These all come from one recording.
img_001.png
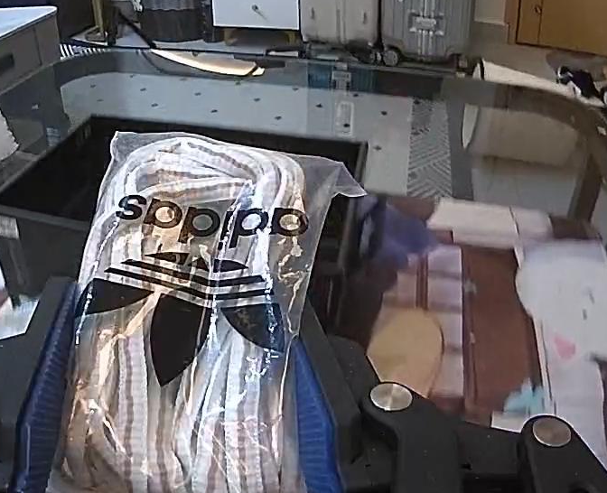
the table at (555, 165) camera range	0.465 meters.
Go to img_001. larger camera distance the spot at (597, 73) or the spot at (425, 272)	The spot at (597, 73).
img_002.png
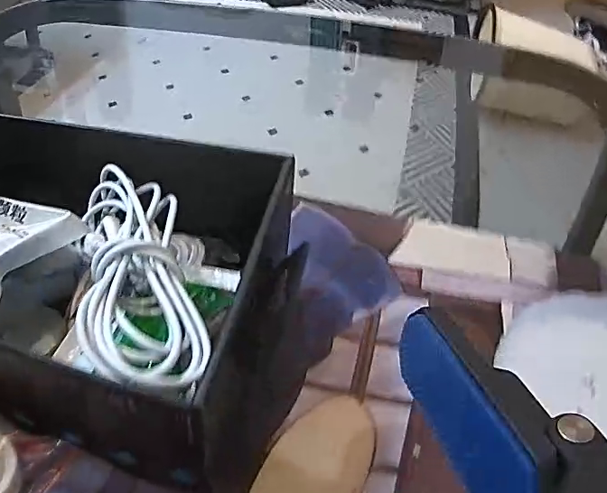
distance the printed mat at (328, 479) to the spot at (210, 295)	0.086 meters.
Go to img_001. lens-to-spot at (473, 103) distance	0.586 meters.
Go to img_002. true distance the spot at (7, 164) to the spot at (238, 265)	0.126 meters.
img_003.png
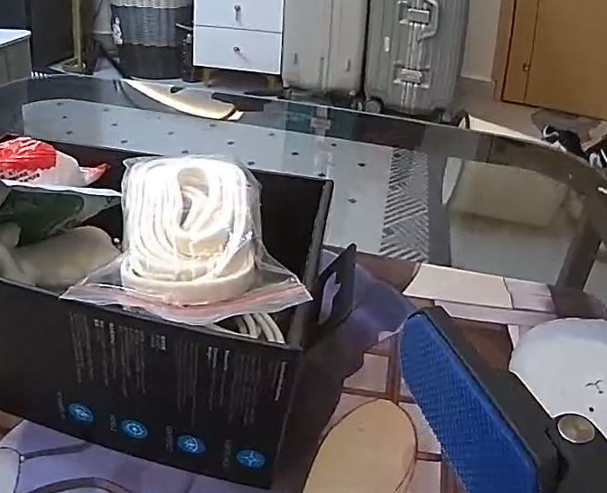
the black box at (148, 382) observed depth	0.171 meters.
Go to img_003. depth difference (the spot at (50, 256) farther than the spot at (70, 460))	0.032 meters.
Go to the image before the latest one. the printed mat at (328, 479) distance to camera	0.202 meters.
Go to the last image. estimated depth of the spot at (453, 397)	0.093 meters.
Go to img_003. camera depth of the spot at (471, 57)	2.234 meters.
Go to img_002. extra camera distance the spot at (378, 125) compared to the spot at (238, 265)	0.146 meters.
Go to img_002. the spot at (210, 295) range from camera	0.211 meters.
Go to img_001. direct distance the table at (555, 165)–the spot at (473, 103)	0.154 meters.
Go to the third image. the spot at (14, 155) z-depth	0.207 meters.
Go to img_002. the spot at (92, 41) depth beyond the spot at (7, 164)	0.233 meters.
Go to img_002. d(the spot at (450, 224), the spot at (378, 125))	0.115 meters.
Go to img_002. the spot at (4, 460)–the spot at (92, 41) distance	0.438 meters.
